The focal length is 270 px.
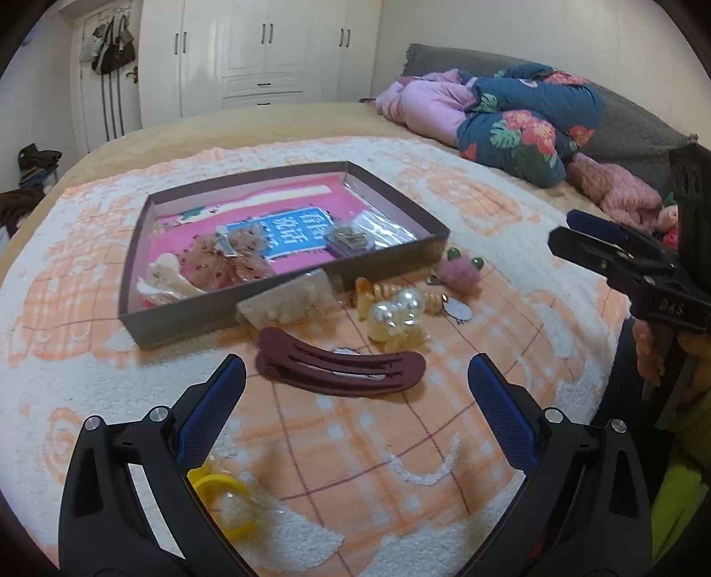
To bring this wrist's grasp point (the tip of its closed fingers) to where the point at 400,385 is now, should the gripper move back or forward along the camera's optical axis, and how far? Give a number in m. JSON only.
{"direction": "forward", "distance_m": 0.027}

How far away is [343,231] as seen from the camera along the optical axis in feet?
0.869

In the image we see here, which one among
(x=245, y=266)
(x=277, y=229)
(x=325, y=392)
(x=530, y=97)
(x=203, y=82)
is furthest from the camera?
(x=203, y=82)

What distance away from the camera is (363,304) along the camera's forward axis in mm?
214

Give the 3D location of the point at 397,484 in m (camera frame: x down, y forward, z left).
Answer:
(0.109, 0.117, -0.023)

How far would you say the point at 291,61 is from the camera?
192.3cm

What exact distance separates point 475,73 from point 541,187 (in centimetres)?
124.6

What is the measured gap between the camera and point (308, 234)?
0.292m

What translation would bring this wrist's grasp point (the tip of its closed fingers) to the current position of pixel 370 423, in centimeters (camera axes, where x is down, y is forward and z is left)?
(4.8, 1.6, -0.9)

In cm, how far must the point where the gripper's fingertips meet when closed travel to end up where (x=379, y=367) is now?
4.8

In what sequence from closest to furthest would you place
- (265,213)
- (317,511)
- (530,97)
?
(317,511), (265,213), (530,97)

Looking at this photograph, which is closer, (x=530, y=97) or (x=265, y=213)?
(x=265, y=213)

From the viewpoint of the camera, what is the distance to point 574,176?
0.790m

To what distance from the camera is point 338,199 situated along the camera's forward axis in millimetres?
369

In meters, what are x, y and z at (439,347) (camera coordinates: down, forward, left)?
(0.049, 0.196, -0.064)

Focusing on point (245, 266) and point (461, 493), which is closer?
point (461, 493)

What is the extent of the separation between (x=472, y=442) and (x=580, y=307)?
0.765 ft

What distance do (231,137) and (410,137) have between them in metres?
0.573

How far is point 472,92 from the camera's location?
0.676 metres

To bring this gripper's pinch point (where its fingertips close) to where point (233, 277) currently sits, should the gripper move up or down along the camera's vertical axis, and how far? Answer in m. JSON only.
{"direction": "up", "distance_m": 0.039}

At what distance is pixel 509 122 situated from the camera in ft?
1.906

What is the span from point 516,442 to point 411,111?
105.9cm

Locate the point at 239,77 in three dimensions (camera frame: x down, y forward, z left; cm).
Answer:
(-187.8, 180.5, 105.0)

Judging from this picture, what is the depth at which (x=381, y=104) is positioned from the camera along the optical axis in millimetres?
1241

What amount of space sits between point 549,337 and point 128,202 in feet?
1.964

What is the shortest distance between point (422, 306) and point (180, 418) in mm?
167
